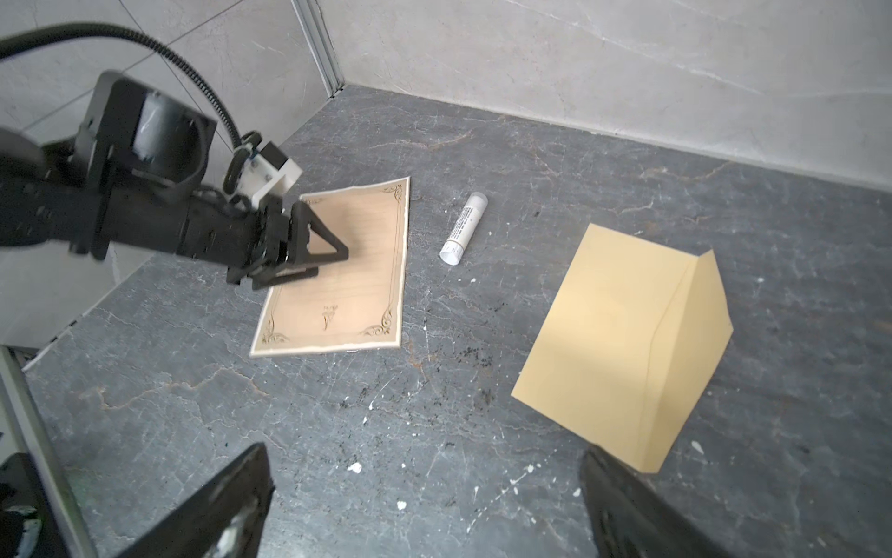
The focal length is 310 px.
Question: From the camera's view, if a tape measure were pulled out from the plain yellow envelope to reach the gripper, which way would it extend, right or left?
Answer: left

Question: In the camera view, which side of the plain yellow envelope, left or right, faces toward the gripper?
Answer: left

